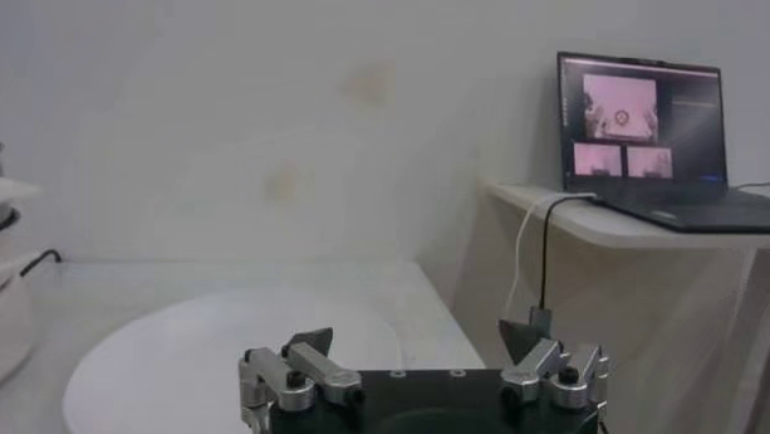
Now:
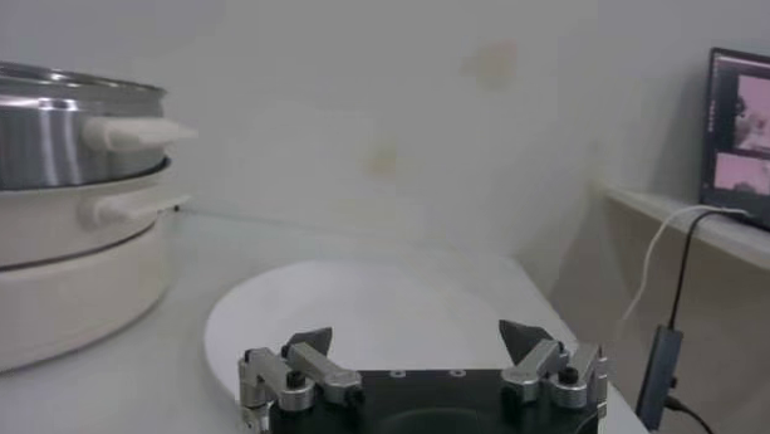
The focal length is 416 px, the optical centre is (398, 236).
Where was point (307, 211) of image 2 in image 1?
[199, 244]
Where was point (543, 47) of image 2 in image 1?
[409, 61]
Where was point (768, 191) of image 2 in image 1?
[619, 173]
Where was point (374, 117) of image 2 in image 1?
[255, 142]
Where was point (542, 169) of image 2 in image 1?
[426, 174]
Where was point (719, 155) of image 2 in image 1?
[575, 145]
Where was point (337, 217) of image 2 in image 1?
[232, 245]
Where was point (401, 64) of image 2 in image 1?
[274, 88]
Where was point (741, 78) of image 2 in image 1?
[585, 77]
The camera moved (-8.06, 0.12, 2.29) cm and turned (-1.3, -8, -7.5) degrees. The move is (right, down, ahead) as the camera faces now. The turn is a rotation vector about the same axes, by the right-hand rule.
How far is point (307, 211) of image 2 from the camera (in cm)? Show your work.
Match in image 1: (199, 244)
Lens distortion: small
Corrected for the turn = (199, 244) rotated by (1.3, 8, 7.5) degrees = (267, 213)
Shift in x = 267 − 307 = -40 px
Pixels from centre = 267 − 398 = -131 px
Depth = (focal length × move right − pixels from centre × move ahead) ÷ shift = (416 × (-8.06) − (-131) × 2.29) ÷ (-40) = (-3352.96 − (-299.99)) ÷ (-40) = -3052.97 ÷ (-40) = 76.3 cm
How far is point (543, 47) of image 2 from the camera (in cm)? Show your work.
Match in image 1: (409, 61)
Lens distortion: small
Corrected for the turn = (409, 61) rotated by (1.3, 8, 7.5) degrees = (492, 53)
Shift in x = 492 − 543 = -51 px
Pixels from centre = 492 − 398 = 94 px
Depth = (focal length × move right − pixels from centre × move ahead) ÷ shift = (416 × (-8.06) − 94 × 2.29) ÷ (-51) = (-3352.96 − 215.26) ÷ (-51) = -3568.22 ÷ (-51) = 70.0 cm
